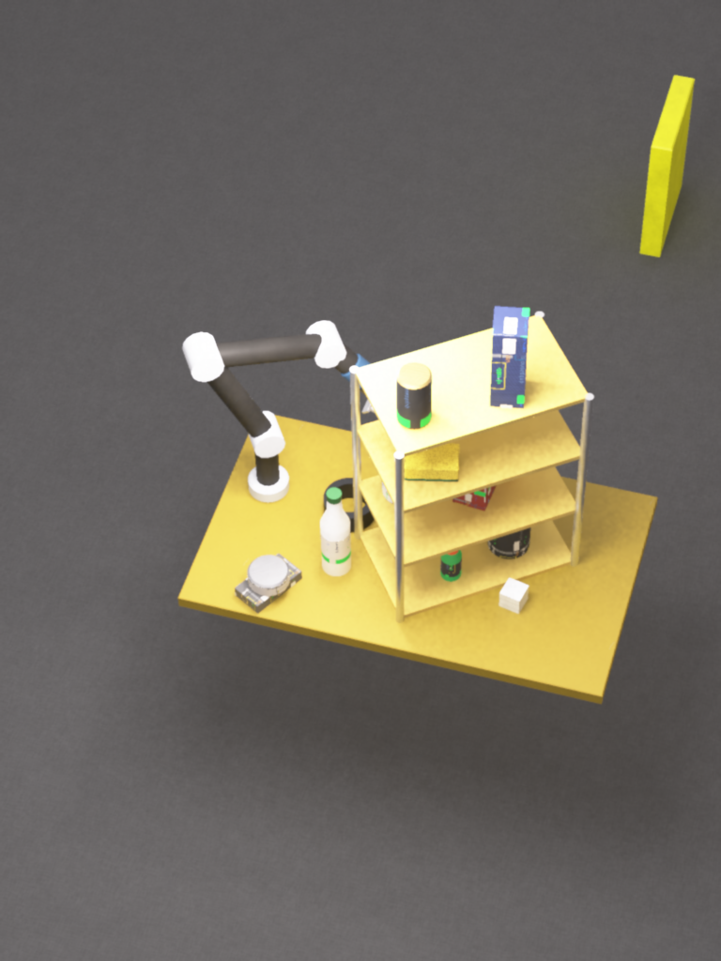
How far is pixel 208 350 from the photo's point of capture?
4.55 m

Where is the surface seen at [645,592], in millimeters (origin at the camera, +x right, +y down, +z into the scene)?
(676, 266, 5569)

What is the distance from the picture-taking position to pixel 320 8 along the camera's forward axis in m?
6.97

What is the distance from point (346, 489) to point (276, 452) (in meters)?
0.18

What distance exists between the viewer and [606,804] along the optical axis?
17.052 feet

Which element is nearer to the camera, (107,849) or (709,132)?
(107,849)

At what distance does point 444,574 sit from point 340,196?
196.4 cm

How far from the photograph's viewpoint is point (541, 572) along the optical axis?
15.713ft

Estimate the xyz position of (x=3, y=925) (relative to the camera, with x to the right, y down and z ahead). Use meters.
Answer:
(-0.765, 0.954, 5.028)

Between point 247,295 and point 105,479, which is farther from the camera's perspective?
point 247,295

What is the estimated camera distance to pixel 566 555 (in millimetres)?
4809

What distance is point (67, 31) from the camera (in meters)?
6.92

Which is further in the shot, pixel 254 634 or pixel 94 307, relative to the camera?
pixel 94 307

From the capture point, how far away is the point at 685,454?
5840 mm

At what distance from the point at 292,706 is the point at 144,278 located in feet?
4.73

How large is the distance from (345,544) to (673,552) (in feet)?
3.96

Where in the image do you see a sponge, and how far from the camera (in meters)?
(434, 465), 4.482 meters

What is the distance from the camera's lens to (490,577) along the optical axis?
4.78 meters

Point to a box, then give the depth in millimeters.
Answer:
(509, 357), 4289 millimeters
